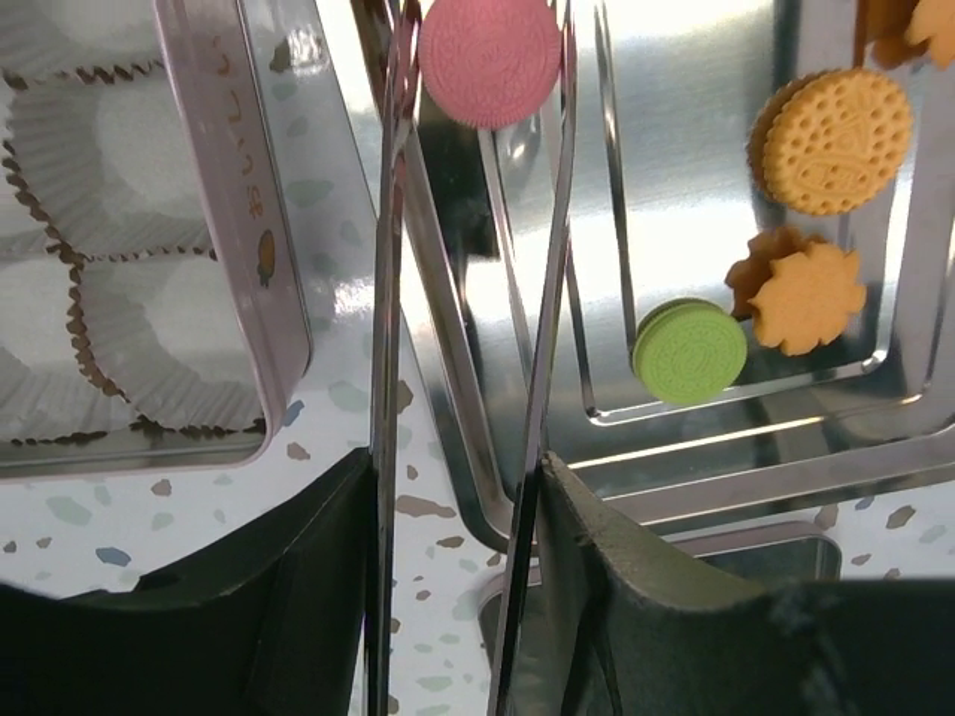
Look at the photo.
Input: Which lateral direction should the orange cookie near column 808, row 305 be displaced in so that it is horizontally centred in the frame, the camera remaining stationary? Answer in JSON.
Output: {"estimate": "left"}
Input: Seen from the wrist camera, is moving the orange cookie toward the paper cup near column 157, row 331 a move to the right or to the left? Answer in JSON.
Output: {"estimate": "left"}
